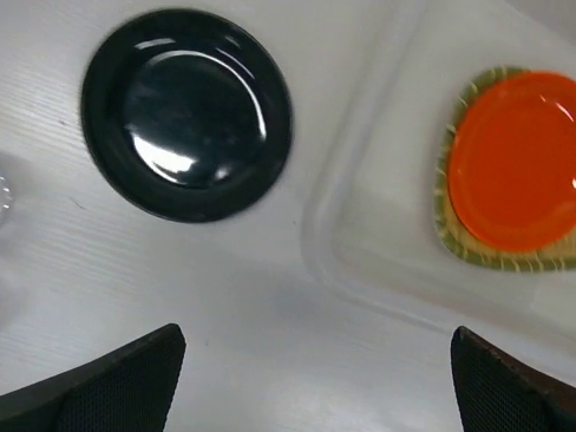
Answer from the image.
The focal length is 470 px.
Forward distance along the gripper's axis, fingertips to the orange plate at (x=528, y=164) (mm)? Return JSON.
Answer:
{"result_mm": 256}
Must the end effector translate rightward to align with the orange plate at (x=528, y=164)? Return JSON.
Answer:
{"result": true}
How far is it from the fingertips to the black plate at (x=187, y=120) (mm)? Return JSON.
Answer:
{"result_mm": 261}
